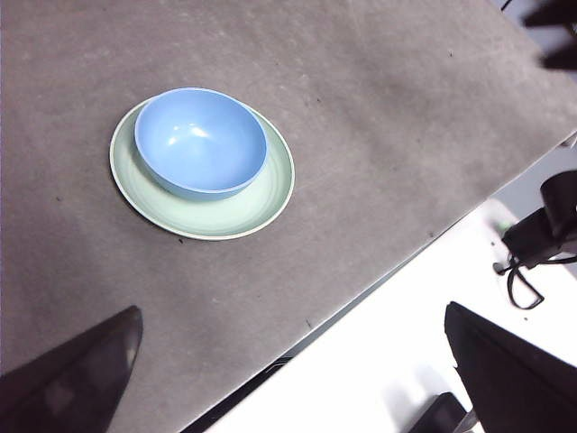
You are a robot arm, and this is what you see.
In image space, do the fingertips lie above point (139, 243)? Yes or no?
No.
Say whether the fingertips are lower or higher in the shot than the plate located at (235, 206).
Lower.
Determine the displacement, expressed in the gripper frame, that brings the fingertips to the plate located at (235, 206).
Left 68 millimeters / down 78 millimeters / forward 327 millimeters.
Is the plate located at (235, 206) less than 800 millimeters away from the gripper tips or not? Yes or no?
Yes.
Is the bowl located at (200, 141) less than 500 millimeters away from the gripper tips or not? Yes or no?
Yes.
